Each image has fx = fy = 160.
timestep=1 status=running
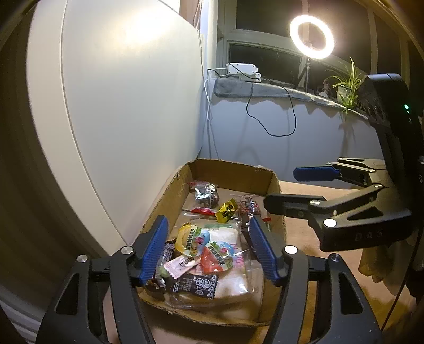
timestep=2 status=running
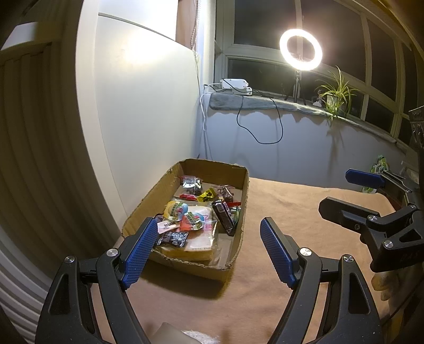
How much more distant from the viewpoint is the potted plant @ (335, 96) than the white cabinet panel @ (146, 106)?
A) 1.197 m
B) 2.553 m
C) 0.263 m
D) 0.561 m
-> C) 0.263 m
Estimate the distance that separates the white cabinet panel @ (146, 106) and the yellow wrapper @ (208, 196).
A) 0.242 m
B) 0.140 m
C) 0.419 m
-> A) 0.242 m
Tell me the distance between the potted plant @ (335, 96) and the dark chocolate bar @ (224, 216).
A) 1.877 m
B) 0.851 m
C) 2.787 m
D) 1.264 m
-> B) 0.851 m
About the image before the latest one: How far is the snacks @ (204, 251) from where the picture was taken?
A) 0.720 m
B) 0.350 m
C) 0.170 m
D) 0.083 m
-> C) 0.170 m
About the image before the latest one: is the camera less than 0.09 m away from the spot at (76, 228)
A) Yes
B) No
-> B) No
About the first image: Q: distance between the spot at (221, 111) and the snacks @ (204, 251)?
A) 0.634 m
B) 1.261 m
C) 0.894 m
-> A) 0.634 m
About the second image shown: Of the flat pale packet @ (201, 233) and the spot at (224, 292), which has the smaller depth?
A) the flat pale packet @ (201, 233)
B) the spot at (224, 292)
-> B) the spot at (224, 292)
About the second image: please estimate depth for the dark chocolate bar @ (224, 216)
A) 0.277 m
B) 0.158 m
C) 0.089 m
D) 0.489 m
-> A) 0.277 m
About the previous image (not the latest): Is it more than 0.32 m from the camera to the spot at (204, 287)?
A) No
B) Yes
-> A) No
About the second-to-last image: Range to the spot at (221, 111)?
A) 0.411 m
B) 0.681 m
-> B) 0.681 m
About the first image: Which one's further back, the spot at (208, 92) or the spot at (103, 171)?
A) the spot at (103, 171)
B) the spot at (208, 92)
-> B) the spot at (208, 92)
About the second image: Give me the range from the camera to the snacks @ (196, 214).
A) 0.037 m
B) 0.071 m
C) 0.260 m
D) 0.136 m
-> C) 0.260 m
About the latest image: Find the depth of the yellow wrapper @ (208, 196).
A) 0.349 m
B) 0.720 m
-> A) 0.349 m
